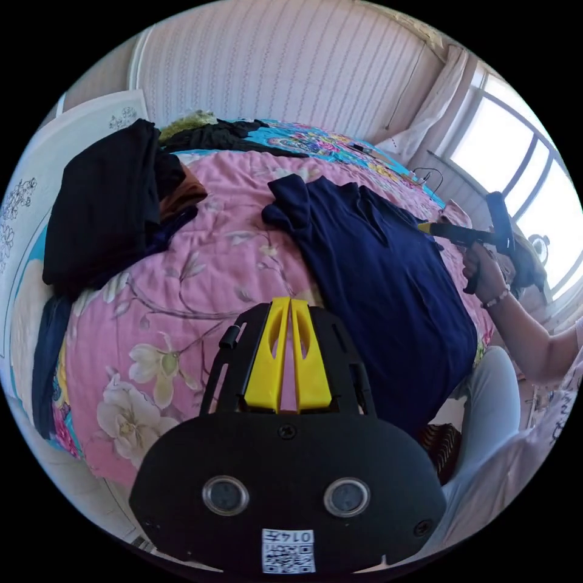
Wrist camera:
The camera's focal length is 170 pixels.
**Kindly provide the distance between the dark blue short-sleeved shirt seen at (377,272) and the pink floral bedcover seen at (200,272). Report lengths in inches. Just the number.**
11.7

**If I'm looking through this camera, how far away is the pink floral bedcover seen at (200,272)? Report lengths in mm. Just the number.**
215

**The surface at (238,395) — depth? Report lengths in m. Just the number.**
0.061

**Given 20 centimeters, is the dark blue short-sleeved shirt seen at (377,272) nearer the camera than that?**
nope

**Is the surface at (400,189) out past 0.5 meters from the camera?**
yep

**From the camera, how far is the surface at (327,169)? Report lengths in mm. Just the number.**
499

